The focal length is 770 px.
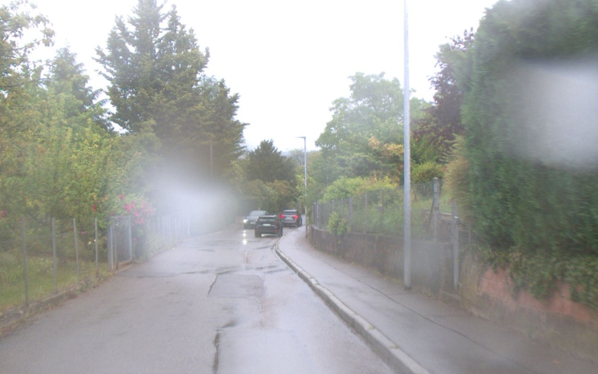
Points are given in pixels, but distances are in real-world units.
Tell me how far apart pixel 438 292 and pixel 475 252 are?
7.39 feet

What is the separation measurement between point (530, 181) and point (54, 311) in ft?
25.0

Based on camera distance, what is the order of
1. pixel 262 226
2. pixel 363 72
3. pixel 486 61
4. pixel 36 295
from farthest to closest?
pixel 363 72
pixel 262 226
pixel 36 295
pixel 486 61

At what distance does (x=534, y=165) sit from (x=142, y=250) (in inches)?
730

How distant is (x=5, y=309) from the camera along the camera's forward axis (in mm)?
11077

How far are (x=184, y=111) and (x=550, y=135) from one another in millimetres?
59424

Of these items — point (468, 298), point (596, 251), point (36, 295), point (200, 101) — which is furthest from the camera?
point (200, 101)

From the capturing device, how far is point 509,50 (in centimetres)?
738

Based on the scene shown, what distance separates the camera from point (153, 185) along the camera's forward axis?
37886mm

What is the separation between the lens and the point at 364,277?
16.7m

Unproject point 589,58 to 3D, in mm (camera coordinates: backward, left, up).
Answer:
(-6533, -2428, 1021)

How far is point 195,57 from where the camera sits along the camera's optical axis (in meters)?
59.6

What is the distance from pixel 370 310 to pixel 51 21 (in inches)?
231

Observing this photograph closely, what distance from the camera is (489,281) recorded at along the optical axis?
34.7 ft

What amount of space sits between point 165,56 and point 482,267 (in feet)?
166

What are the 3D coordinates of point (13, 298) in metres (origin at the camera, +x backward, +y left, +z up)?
(-12.06, 4.54, -1.68)

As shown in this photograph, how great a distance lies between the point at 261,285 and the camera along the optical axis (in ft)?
55.0

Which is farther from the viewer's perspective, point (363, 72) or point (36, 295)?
point (363, 72)

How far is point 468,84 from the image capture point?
10.5m

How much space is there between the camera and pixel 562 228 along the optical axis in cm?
775

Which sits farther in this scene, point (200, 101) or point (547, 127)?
point (200, 101)

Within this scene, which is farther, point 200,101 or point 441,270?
point 200,101

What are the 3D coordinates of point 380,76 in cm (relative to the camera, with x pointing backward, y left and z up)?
(-6675, -699, 899)
